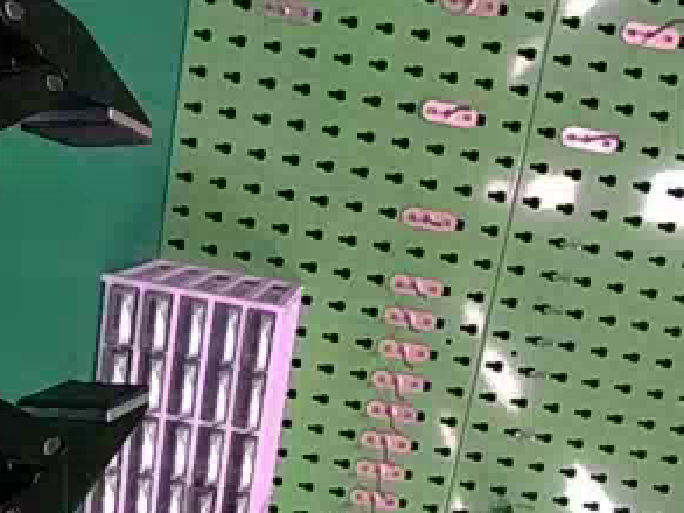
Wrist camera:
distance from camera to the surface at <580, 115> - 688 mm.
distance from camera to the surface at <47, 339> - 526 mm.
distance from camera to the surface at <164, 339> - 609 mm.
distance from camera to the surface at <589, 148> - 692 mm.
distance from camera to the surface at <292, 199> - 764 mm.
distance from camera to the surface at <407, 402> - 763 mm.
